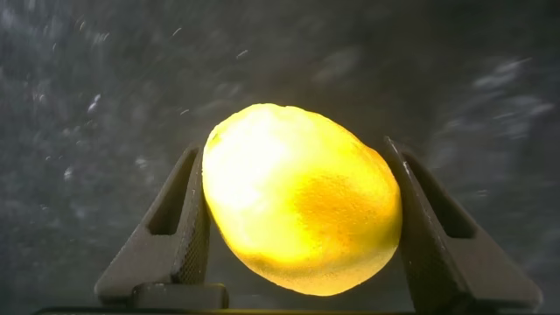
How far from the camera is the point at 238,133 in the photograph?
9.8 cm

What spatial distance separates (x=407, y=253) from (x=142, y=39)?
16.5 centimetres

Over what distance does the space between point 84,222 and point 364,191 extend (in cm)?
19.0

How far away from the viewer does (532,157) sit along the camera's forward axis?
0.184 metres

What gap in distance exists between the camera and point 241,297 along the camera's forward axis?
21.5 cm

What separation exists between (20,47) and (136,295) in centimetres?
16.8

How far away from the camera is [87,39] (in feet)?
0.505

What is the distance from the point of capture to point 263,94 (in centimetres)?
16.7

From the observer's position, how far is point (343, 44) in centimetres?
15.9

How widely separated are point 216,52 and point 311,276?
127mm

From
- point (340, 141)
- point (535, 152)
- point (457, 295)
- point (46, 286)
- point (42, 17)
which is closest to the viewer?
point (457, 295)

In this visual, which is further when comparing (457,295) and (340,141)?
(340,141)

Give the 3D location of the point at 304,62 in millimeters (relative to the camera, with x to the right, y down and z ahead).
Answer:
(15, -56, 162)

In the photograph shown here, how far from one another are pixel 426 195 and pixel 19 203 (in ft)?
0.778

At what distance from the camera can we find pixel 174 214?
0.096 metres

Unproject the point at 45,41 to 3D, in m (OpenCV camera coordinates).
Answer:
(-0.127, -0.065, 0.153)

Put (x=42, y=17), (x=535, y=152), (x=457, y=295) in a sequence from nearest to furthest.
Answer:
1. (x=457, y=295)
2. (x=42, y=17)
3. (x=535, y=152)

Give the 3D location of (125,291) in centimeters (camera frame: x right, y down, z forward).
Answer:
(-3.6, 3.1, 6.6)

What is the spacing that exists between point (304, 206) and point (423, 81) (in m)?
0.129

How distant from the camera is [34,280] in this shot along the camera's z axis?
8.00 inches

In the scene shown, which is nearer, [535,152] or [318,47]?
[318,47]

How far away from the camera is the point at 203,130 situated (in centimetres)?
17.2

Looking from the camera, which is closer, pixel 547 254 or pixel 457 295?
pixel 457 295
